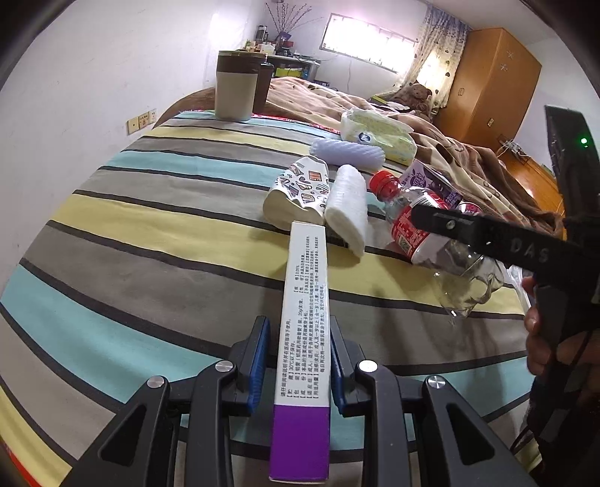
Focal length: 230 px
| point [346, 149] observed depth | 26.3 centimeters |
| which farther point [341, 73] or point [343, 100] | point [341, 73] |
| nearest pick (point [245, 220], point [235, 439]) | point [235, 439] |
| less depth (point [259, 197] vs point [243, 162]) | point [259, 197] |
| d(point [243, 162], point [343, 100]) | 100.4 centimeters |
